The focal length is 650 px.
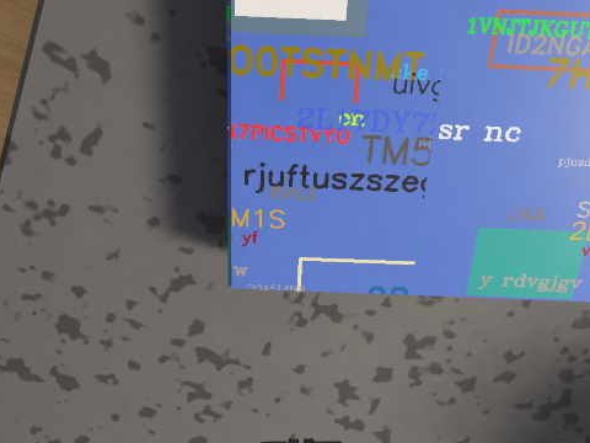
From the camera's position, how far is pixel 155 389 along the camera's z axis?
0.210 meters

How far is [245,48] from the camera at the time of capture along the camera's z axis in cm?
14.3

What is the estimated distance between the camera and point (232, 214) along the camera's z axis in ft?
0.527

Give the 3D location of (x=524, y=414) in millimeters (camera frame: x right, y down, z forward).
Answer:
(76, 64, 215)

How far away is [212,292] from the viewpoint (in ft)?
0.636

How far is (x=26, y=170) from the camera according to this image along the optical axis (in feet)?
0.579

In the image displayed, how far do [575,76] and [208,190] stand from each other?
9.6 cm

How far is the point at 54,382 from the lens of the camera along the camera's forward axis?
0.209 meters

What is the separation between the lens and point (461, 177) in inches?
6.15

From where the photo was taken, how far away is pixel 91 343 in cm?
20.2

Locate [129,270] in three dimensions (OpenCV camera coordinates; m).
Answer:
(-0.049, 0.014, 0.190)

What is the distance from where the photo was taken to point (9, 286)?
19.3 cm

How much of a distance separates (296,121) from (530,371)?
0.118 m

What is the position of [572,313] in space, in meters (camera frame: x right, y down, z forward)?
(0.084, 0.028, 0.197)

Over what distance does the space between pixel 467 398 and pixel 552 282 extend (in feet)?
0.198

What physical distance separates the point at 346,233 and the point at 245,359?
6.5 centimetres
